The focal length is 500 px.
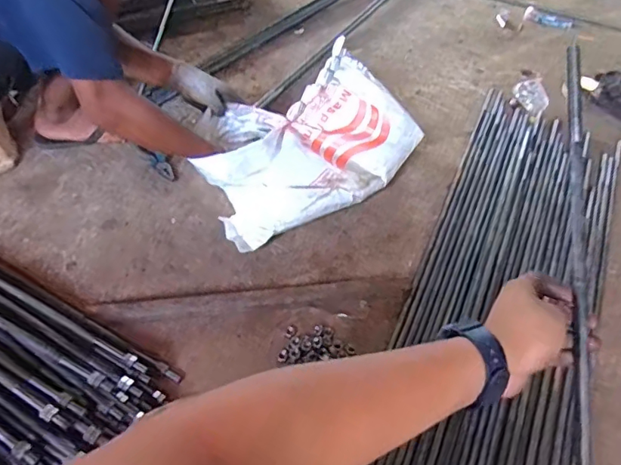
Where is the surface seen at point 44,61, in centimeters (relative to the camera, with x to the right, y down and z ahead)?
(-46.6, -30.1, 88.9)

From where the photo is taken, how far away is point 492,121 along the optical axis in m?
1.238

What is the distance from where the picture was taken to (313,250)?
1002 millimetres

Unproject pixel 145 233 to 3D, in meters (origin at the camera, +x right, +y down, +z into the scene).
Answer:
(-0.334, 0.002, 1.027)

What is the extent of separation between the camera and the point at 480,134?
3.968 ft

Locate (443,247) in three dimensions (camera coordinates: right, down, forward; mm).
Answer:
(267, 30, 1003)

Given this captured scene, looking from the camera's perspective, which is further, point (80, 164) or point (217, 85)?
point (80, 164)

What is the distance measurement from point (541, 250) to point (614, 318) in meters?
0.176

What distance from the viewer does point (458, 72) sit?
1.377m

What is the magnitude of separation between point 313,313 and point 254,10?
1.047 meters

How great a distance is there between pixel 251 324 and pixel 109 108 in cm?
43.5

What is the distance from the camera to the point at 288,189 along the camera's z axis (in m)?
1.003

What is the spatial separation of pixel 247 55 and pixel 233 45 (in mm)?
55

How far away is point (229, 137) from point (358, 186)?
11.68 inches

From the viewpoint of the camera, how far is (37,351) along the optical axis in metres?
0.790

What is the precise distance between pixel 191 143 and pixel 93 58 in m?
0.231

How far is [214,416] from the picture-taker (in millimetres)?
273

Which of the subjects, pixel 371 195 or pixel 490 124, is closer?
pixel 371 195

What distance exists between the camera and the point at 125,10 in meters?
1.319

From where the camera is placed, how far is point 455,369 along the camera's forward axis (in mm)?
346

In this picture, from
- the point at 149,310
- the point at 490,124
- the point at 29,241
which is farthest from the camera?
the point at 490,124

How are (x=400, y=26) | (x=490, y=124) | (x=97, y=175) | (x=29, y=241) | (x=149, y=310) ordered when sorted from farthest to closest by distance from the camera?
(x=400, y=26)
(x=490, y=124)
(x=97, y=175)
(x=29, y=241)
(x=149, y=310)
